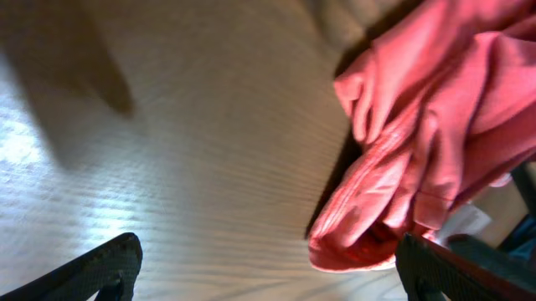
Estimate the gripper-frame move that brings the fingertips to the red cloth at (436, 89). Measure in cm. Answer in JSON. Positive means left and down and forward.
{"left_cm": -9.8, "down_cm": -3.5, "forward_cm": 8.6}
